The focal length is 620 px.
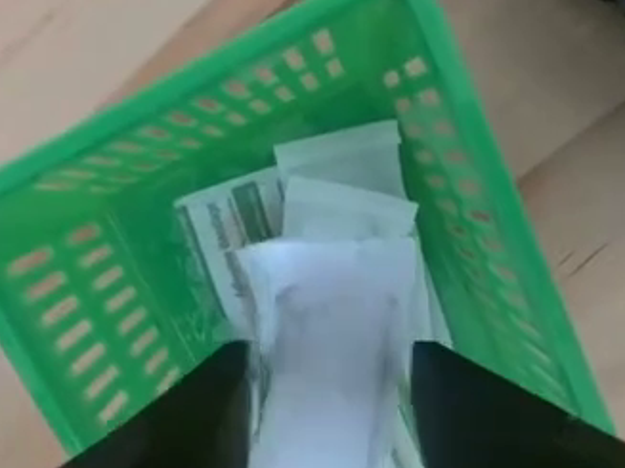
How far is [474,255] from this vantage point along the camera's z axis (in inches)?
6.17

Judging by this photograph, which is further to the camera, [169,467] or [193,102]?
[193,102]

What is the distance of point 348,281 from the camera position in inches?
4.31

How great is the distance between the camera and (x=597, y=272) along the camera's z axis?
0.596 feet

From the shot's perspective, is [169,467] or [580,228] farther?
[580,228]

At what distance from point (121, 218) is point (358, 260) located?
0.096m

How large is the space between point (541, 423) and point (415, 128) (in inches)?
3.74

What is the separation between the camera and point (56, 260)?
15.7cm

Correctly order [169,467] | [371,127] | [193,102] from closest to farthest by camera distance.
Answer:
[169,467] → [193,102] → [371,127]

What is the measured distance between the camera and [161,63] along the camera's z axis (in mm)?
175

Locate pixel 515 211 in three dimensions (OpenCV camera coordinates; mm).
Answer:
(40, -4, 124)

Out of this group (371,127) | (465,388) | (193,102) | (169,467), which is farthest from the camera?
(371,127)

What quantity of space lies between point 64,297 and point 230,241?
0.046 meters

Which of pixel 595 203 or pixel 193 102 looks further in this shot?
pixel 595 203

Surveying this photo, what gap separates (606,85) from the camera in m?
0.171

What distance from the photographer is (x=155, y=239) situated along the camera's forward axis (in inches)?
7.14

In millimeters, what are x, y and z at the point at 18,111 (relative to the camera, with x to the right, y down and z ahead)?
(-87, -36, 180)

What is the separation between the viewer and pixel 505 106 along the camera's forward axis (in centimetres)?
17.3

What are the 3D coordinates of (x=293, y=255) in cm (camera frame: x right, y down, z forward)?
(-0.4, 0.4, 10.8)

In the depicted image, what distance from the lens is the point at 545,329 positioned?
0.430ft

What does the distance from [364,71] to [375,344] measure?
8.0cm

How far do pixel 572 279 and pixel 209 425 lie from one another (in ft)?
0.464
